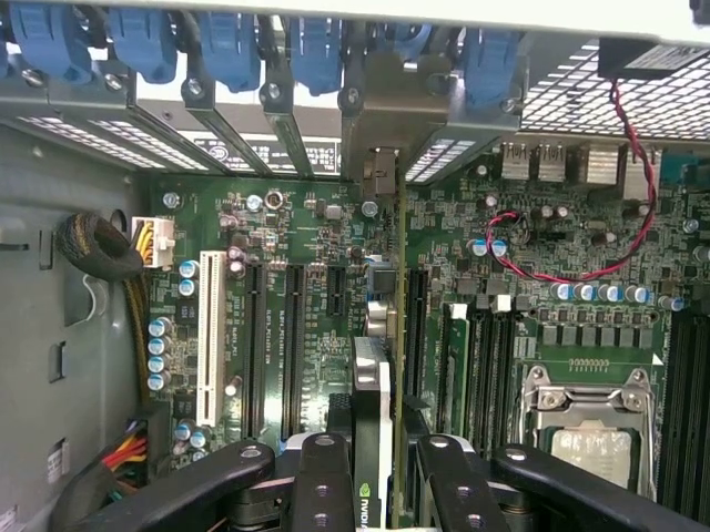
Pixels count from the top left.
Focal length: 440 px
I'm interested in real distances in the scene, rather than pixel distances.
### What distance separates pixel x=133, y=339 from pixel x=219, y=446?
Around 70 millimeters

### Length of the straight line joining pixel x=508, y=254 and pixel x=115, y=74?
Around 188 millimeters

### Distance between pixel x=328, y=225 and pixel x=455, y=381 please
Around 104 millimeters

